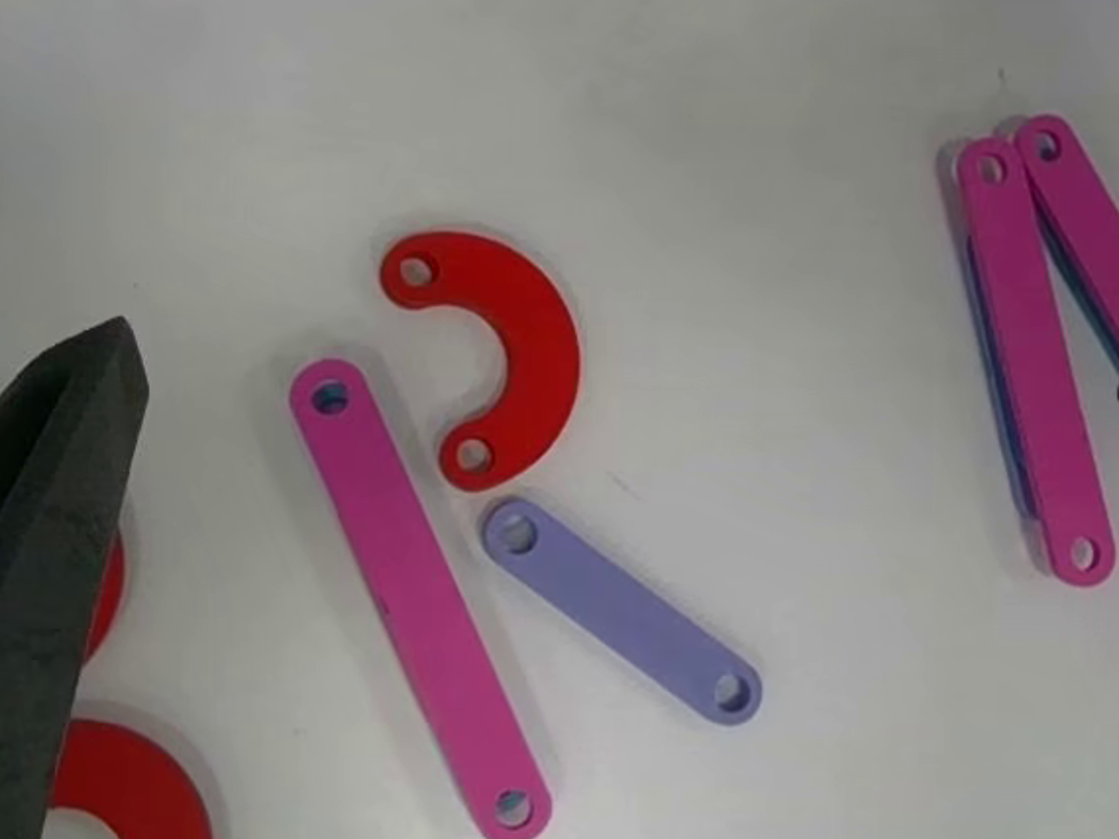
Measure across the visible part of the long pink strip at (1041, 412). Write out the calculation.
Physical size ≈ 12.9 cm
Edge pixels: (978, 140), (1082, 584)
Size in the image = √((1082 - 978)² + (584 - 140)²) = 456 px
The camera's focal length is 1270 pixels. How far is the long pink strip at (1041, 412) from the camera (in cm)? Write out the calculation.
Depth = focal length · physical size / size in the image = 1270 · 12.9 / 456 = 35.9 cm
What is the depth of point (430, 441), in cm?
33.2
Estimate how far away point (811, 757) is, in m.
0.343
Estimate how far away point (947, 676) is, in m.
0.354
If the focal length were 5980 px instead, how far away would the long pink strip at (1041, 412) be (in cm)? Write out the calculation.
Depth = focal length · physical size / size in the image = 5980 · 12.9 / 456 = 169.2 cm
